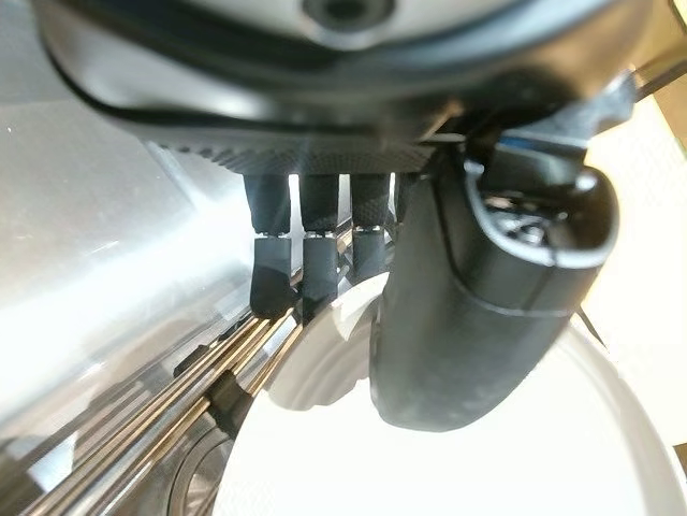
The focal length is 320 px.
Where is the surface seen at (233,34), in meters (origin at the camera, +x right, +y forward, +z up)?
(-0.016, 0.041, 0.030)

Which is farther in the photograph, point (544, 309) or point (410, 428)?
point (410, 428)

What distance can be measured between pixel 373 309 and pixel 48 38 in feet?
0.32

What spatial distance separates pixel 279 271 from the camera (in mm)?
126

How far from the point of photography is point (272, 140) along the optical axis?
0.206 feet

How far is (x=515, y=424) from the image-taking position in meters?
0.14

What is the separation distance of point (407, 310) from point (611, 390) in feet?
0.44

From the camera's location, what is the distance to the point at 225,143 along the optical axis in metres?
0.07

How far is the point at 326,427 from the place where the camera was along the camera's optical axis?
0.408 feet

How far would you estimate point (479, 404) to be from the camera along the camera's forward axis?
0.07m

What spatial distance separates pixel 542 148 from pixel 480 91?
0.040 ft

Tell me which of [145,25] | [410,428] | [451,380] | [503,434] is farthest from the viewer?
[503,434]

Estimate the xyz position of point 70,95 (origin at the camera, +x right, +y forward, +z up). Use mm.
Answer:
(-281, 318, 173)

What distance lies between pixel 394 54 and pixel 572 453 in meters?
0.17

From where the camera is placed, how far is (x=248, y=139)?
0.06 metres

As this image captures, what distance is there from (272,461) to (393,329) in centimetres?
7.8

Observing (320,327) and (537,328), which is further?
(320,327)

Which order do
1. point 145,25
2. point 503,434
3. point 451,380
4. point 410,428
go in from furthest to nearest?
point 503,434 > point 410,428 > point 451,380 > point 145,25

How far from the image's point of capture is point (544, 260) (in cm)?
4.5

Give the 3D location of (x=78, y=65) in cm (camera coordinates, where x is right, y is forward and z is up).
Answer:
(-4.0, 4.7, 3.0)

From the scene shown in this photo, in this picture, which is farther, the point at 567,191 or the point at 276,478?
the point at 276,478

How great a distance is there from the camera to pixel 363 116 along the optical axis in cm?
5.2

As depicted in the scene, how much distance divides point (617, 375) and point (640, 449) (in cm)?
3.1
